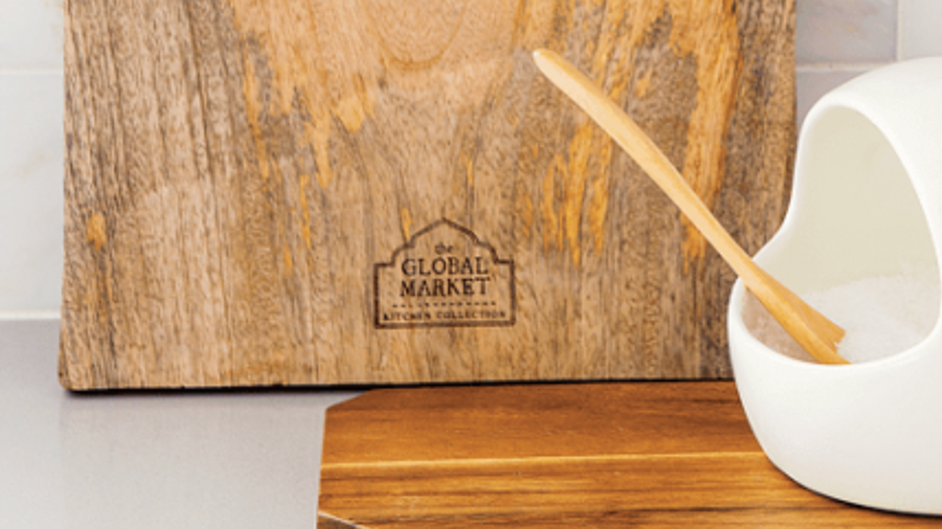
Operator: What's the depth to the small wooden spoon?
A) 634 mm
B) 414 mm
Robot: A
Operator: Check whether the distance from the camera to the point at (282, 369) is below 1300 mm.
A) Yes
B) No
Robot: A
Operator: What distance is there between the small wooden spoon at (697, 211) and the point at (400, 12)?
A) 293 mm
B) 142 mm
Robot: B
Operator: camera to the point at (400, 12) distance pls
A) 335 mm
B) 724 mm
Robot: B
Operator: Based on this photo, what's the distance between the point at (282, 369) and the point at (473, 102)?
A) 105 mm
B) 28 mm
C) 54 mm
Robot: A
